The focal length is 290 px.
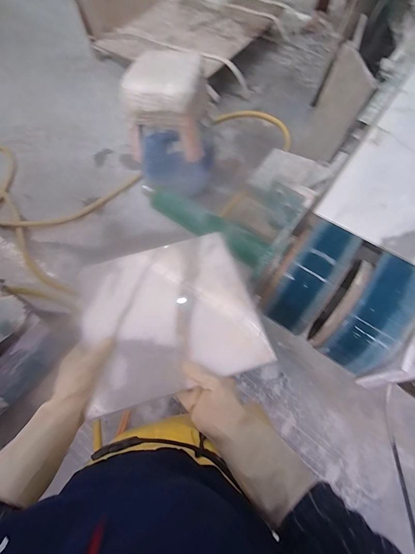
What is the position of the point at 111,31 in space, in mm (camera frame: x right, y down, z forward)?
(-657, -1677, 1986)

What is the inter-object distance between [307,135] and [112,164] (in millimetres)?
1155

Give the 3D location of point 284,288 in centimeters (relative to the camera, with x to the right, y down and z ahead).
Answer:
(19.4, 2.9, 72.6)

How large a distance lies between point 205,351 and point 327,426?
100.3cm

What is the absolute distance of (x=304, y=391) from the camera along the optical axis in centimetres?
123.3

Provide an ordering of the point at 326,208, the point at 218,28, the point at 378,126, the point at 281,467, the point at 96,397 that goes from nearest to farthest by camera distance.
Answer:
1. the point at 281,467
2. the point at 96,397
3. the point at 326,208
4. the point at 378,126
5. the point at 218,28

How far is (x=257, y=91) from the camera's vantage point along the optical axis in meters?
2.10

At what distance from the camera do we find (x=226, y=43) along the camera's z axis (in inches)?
73.25

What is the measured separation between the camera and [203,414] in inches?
16.87

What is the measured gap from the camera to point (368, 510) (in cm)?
106.4

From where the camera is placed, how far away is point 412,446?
1.16m

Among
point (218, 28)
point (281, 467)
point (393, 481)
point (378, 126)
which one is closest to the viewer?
point (281, 467)

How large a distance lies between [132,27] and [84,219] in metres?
1.44

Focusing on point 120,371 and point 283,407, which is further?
point 283,407

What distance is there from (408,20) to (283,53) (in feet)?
3.95

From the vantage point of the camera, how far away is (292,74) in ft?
6.89

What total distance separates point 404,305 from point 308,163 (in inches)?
35.65

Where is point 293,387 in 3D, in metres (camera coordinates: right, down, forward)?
(0.368, 0.472, 1.246)

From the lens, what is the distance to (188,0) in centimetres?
215.9

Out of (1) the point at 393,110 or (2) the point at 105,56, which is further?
(2) the point at 105,56

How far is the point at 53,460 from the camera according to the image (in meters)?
0.39

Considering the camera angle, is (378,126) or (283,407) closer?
(378,126)

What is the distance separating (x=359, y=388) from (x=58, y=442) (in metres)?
1.20
